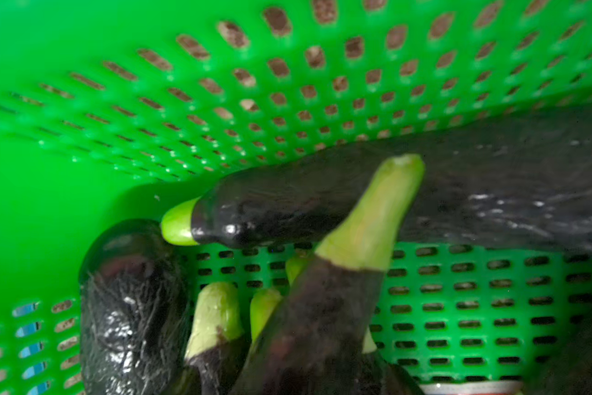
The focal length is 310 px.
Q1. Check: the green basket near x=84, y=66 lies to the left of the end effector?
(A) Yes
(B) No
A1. (A)

